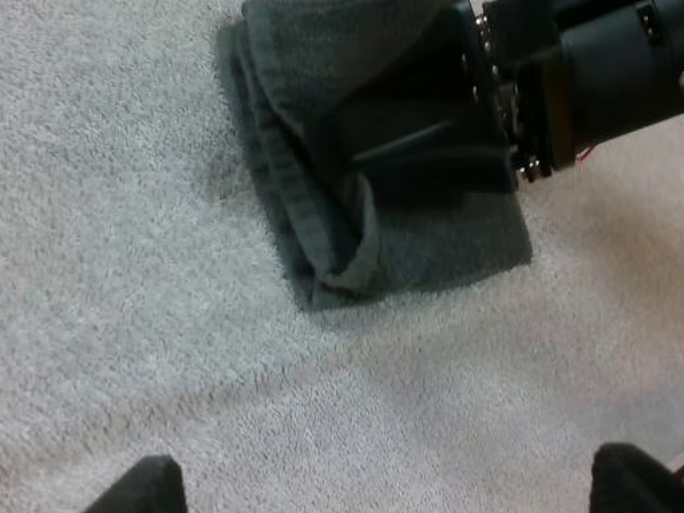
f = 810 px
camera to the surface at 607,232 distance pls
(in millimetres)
490 millimeters

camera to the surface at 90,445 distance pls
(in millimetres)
277 millimeters

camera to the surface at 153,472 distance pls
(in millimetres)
92 millimeters

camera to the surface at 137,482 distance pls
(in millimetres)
90 millimeters

